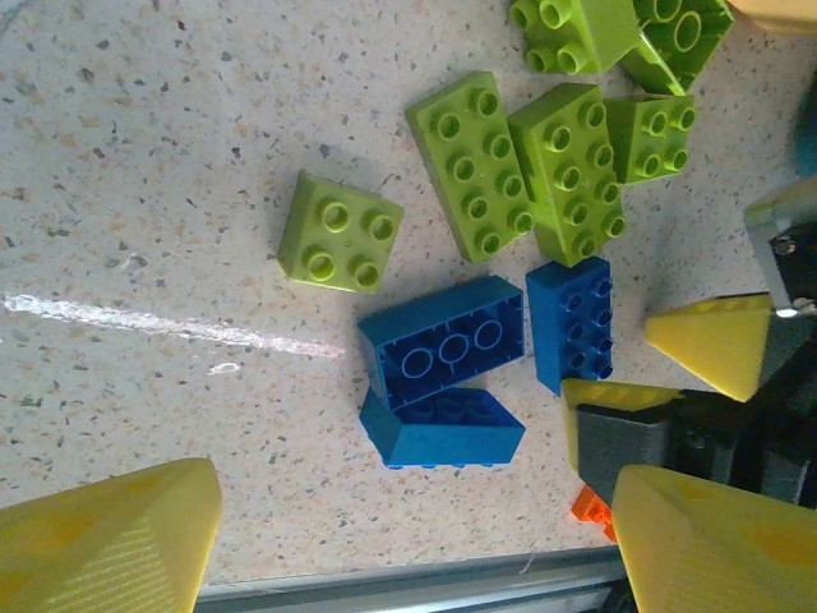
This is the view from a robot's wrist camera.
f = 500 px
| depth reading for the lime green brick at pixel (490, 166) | 0.180 m |
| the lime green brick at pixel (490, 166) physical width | 0.031 m |
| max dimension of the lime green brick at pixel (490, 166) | 0.063 m |
